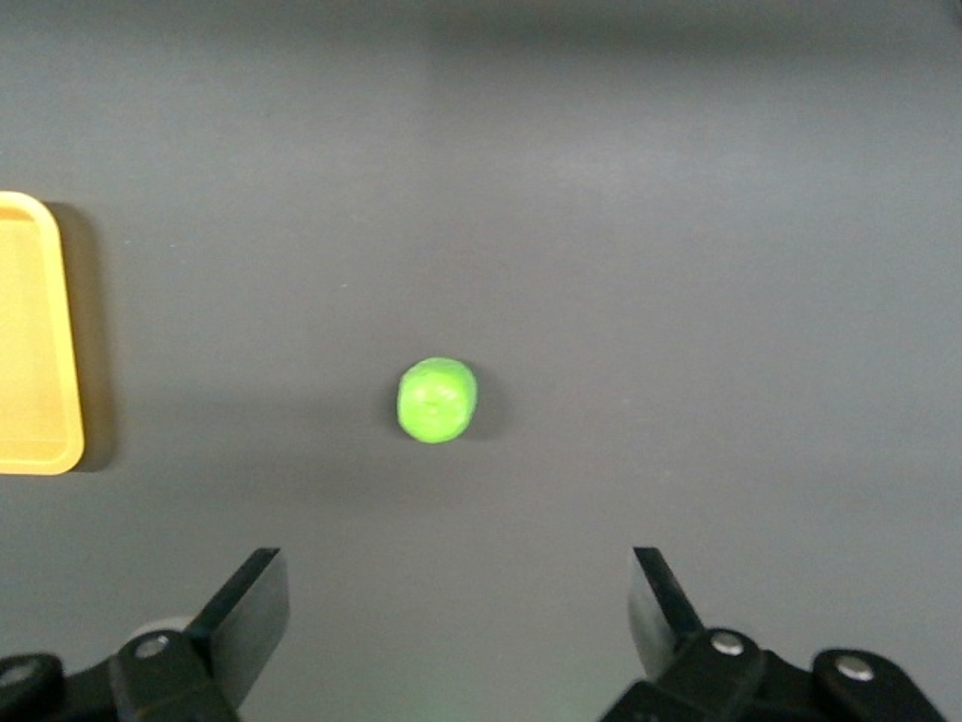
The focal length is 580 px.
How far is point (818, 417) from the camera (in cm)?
57.3
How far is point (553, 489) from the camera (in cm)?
59.1
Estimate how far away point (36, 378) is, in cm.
56.5
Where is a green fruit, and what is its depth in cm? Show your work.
Position in the image: (439, 387)
Endpoints: (436, 358), (436, 442)
Span in the image = 442 - 358 = 84 px
Real span: about 7.7 cm
Depth = focal length * real span / span in the image = 580 * 7.7 / 84 = 53.2 cm
